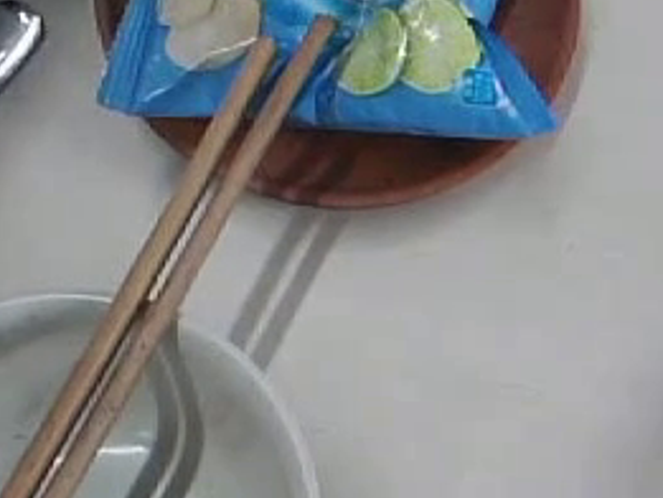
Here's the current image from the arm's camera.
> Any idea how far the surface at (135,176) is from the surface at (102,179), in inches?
I'd say 0.4 in.
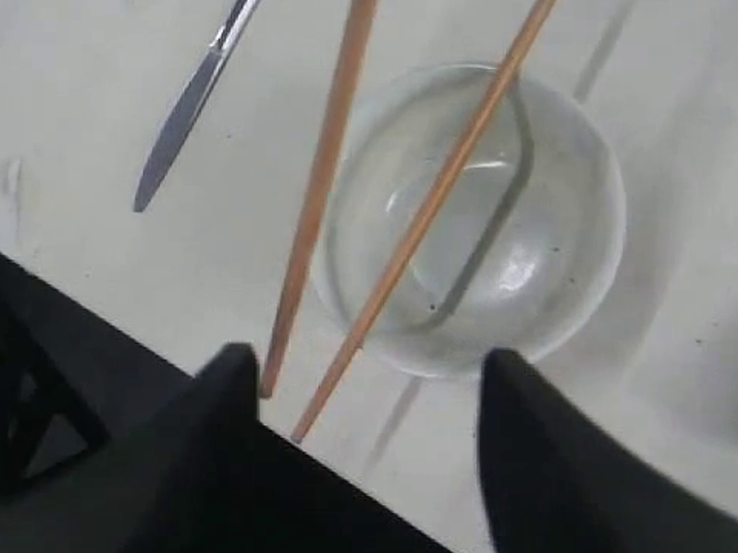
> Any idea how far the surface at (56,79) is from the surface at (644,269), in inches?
I'd say 14.0 in.
